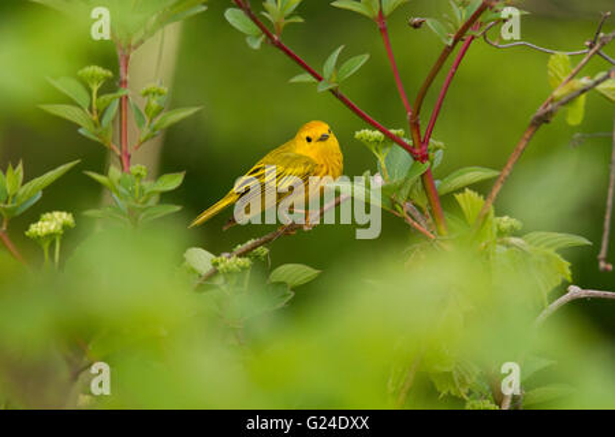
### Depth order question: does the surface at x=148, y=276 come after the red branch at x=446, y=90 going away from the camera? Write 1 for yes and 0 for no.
0

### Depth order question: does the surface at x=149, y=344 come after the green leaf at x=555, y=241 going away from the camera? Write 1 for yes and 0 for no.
0

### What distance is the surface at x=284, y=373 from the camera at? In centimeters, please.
Depth: 59.7 centimeters.

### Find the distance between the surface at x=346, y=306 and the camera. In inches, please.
That's 23.6 inches.

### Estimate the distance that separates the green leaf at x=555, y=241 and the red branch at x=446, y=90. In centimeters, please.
roughly 12.3 centimeters

